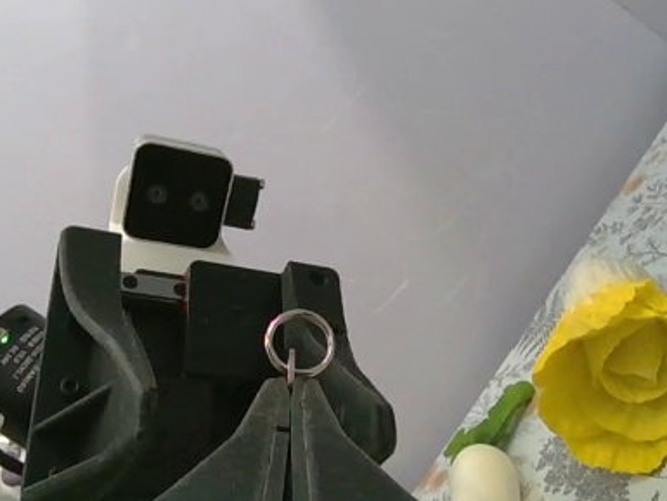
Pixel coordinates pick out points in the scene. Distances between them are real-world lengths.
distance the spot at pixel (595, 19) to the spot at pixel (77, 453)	87.9 cm
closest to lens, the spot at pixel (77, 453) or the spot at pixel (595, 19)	the spot at pixel (77, 453)
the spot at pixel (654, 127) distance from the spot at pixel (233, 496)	93.6 cm
